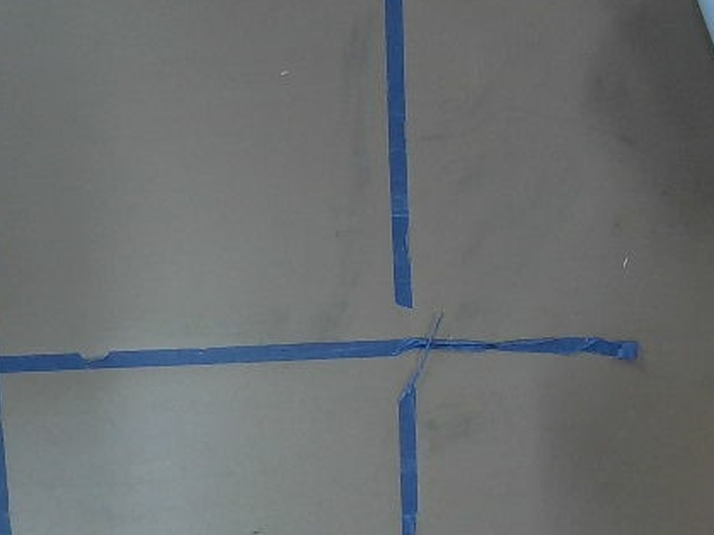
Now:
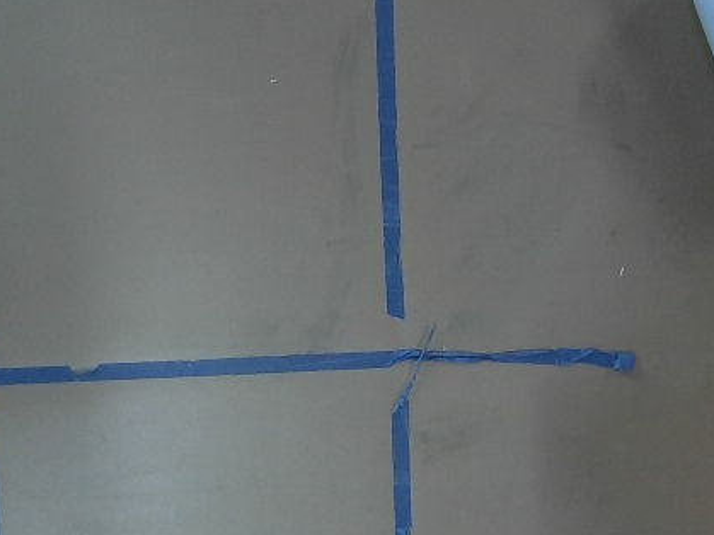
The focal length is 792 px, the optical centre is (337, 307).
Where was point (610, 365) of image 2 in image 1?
[614, 354]
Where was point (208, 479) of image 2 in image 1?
[217, 466]
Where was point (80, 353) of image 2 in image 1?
[91, 341]
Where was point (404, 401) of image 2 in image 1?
[411, 389]
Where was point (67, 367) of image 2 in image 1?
[78, 354]
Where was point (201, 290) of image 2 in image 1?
[212, 279]
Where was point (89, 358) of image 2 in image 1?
[100, 346]
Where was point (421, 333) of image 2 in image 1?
[429, 322]
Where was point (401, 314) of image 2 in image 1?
[409, 303]
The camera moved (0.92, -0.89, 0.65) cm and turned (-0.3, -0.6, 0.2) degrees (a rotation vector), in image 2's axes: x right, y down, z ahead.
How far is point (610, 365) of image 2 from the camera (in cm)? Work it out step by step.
In image 1: (614, 354)
Lens distortion: small
Corrected for the turn = (614, 354) rotated by (0.3, 0.6, -0.2) degrees = (623, 349)
Parallax in y = 349 - 365 = -16 px
Pixels from centre = 349 - 307 = 42 px
Depth = (focal length * move down - pixels from centre * move ahead) / parallax = (792 * (-0.89) - 42 * 0.65) / (-16) = (-704.88 - 27.3) / (-16) = -732.18 / (-16) = 45.8 cm
